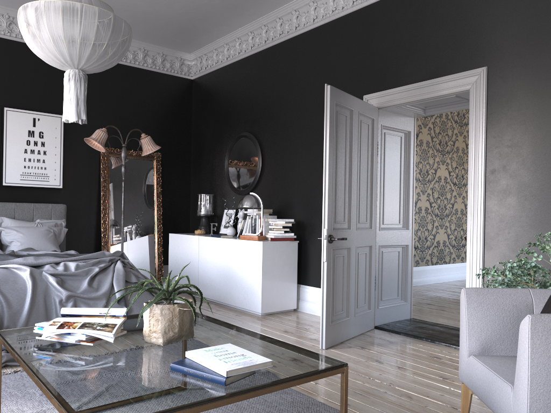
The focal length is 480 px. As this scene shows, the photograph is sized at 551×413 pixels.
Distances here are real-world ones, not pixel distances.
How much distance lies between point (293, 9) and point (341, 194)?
2932mm

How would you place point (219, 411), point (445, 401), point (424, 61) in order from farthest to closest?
point (424, 61)
point (445, 401)
point (219, 411)

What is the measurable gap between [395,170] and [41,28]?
12.3ft

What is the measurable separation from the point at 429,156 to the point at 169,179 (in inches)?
184

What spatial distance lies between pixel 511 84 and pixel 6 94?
618 cm

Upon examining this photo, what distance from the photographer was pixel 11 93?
6.52 meters

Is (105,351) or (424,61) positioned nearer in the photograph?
(105,351)

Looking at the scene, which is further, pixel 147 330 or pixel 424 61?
pixel 424 61

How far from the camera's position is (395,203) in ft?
17.8

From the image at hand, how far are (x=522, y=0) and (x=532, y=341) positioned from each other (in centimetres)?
320

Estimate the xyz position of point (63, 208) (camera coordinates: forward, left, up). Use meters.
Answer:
(6.82, 3.02, 0.11)

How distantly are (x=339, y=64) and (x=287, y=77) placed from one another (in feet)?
3.12

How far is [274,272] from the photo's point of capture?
5.70 metres

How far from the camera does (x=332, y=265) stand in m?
4.38

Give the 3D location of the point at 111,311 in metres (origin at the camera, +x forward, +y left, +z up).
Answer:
(2.39, 0.82, -0.48)

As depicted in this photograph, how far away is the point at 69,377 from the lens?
5.87 feet

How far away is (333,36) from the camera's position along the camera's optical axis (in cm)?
564

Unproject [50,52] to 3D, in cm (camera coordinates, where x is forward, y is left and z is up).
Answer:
(334, 157, 115)

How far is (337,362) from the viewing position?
6.71ft

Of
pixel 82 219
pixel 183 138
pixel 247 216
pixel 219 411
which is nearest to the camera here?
pixel 219 411

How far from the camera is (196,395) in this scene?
5.38ft

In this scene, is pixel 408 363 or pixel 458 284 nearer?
pixel 408 363

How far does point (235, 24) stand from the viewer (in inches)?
268
